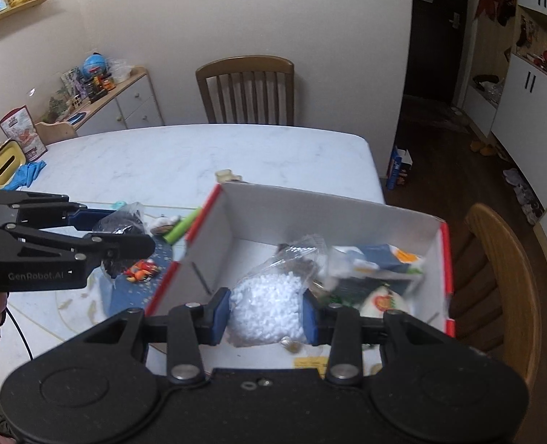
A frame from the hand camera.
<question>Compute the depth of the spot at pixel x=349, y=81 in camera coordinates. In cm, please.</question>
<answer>110.1 centimetres.</answer>
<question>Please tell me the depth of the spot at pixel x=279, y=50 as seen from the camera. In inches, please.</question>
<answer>40.9 inches.</answer>
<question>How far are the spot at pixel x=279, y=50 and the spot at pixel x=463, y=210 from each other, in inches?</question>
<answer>54.9 inches.</answer>
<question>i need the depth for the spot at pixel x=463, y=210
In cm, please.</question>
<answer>139.6 centimetres.</answer>
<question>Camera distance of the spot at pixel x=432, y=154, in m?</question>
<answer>1.774 metres.</answer>
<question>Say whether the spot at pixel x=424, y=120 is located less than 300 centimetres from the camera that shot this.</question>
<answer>Yes.</answer>
